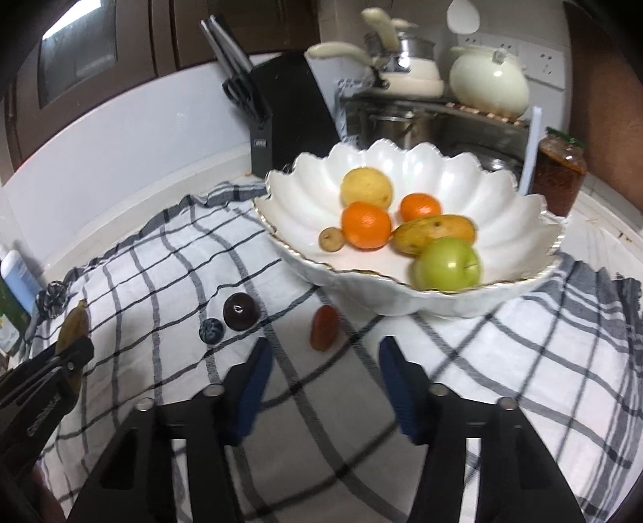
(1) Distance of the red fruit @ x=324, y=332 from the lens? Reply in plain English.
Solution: I'd say 17 centimetres.
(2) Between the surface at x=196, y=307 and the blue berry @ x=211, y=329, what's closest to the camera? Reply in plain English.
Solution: Looks like the blue berry @ x=211, y=329.
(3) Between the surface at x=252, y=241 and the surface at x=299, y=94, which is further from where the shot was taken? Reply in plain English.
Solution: I'd go with the surface at x=299, y=94.
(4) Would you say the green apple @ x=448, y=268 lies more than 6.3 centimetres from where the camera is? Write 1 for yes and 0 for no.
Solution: 1
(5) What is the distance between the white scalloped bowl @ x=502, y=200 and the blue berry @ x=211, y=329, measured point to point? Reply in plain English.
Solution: ~33 centimetres
